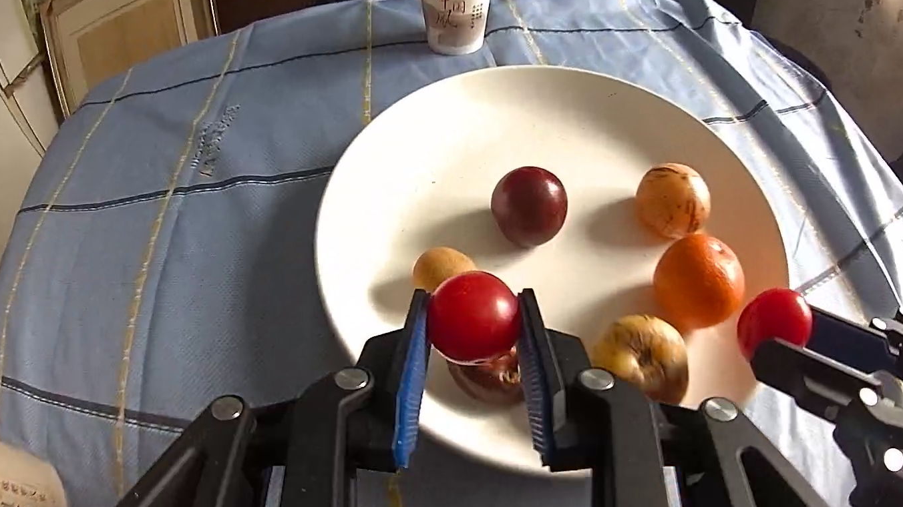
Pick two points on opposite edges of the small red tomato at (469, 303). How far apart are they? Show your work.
True span ~ 2.6 cm
Edge pixels: (465, 272), (479, 361)
Span in pixels = sqrt((479 - 465)**2 + (361 - 272)**2) = 90 px
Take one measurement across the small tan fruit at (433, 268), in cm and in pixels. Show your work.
True span ~ 2.6 cm
Edge pixels: (412, 279), (463, 253)
Span in pixels = sqrt((463 - 412)**2 + (279 - 253)**2) = 57 px
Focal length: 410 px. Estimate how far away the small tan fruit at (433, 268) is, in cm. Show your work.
Distance from the camera = focal length * true span / span in pixels = 410 * 2.6 / 57 = 18.7 cm
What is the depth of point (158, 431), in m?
0.141
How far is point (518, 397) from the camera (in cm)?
15.0
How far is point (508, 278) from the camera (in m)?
0.207
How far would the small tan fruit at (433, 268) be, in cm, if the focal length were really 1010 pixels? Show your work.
Distance from the camera = focal length * true span / span in pixels = 1010 * 2.6 / 57 = 46.1 cm
